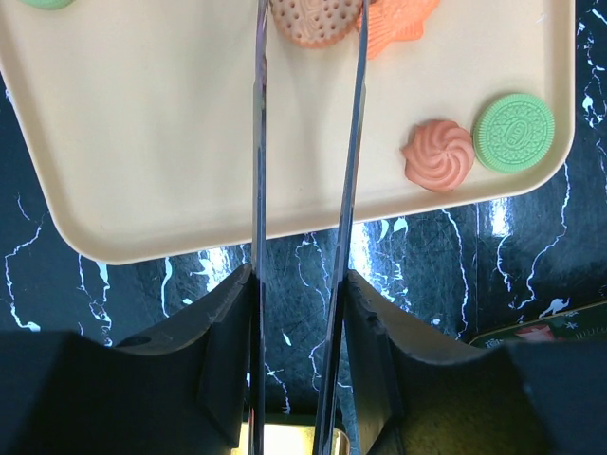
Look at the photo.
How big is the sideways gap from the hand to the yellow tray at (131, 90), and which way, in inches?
left: 3.9 inches

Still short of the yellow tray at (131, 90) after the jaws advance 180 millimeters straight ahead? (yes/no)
no

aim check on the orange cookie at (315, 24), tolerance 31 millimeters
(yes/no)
no

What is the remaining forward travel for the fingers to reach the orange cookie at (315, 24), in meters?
0.124 meters

